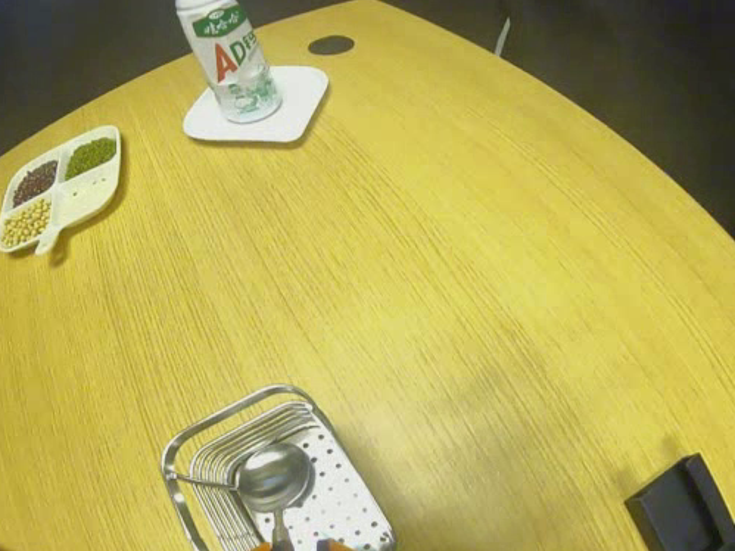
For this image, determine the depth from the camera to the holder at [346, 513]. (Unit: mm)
about 226 millimetres
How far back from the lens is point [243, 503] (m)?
about 0.222 metres
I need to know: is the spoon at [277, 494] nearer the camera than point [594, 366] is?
yep
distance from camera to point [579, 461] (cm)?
about 24.0 centimetres
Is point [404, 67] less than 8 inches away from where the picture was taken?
nope
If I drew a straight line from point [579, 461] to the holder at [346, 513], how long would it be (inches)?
about 5.4 inches
